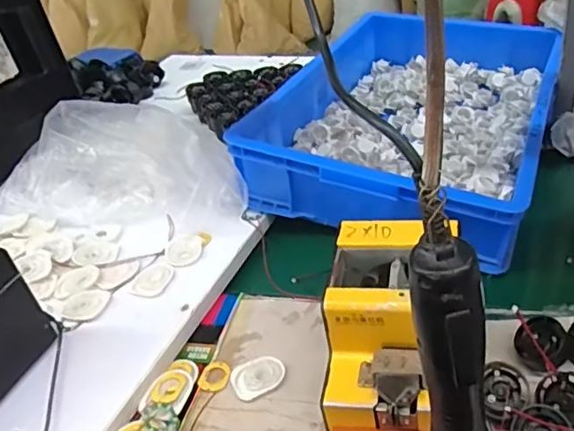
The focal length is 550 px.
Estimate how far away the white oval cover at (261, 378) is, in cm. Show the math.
Opposite edges: (233, 389), (284, 364)
Physical size: about 6.3 cm
Size in the image = sqrt((284 - 233)^2 + (389 - 364)^2) = 57 px
Distance = focal length * physical size / size in the image = 550 * 6.3 / 57 = 60.8 cm
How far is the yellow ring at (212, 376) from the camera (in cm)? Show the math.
Opposite edges: (199, 376), (230, 376)
Physical size: about 3.5 cm
Size in the image = 230 - 199 = 31 px
Distance = focal length * physical size / size in the image = 550 * 3.5 / 31 = 62.1 cm
